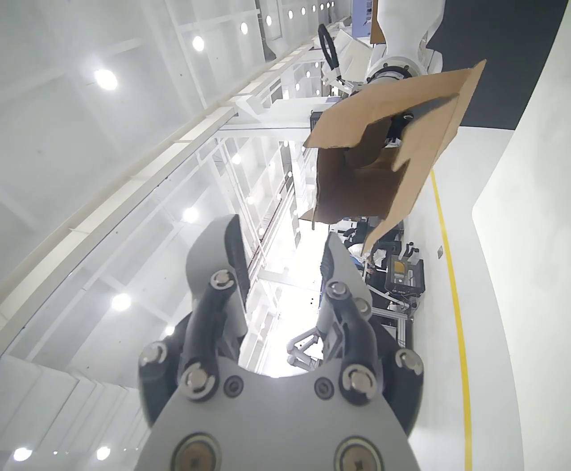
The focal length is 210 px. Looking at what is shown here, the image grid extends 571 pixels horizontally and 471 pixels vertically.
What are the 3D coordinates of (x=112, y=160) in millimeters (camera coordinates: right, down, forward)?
(-3524, -1642, 4332)

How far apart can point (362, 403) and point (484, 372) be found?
75.47 inches

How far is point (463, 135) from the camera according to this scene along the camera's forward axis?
2.09 metres

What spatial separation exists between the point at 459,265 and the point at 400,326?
1.23m

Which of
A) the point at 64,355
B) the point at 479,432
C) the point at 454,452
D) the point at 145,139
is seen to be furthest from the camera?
the point at 145,139

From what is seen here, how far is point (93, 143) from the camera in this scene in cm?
394.5

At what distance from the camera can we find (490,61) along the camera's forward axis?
0.68 m

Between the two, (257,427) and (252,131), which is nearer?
(257,427)

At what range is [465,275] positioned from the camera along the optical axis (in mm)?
1699

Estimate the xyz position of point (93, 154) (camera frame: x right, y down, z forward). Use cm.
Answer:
(-366.5, -164.9, 400.0)

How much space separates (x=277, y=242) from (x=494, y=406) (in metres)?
8.44

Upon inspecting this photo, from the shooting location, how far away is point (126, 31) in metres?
3.84

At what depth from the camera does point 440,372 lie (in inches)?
69.18

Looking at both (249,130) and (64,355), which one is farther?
(249,130)

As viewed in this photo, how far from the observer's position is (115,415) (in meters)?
4.41

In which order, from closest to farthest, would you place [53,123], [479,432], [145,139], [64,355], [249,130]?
[479,432], [53,123], [64,355], [145,139], [249,130]

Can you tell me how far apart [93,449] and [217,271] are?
7150 mm

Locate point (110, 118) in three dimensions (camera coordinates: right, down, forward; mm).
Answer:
(-3413, -2422, 4089)

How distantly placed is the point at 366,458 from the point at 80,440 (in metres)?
6.80

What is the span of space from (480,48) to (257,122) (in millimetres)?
7031

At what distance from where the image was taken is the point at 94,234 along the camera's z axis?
372.8 cm

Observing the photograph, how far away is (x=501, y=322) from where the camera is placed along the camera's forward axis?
3.897ft

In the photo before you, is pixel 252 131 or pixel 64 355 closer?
pixel 64 355
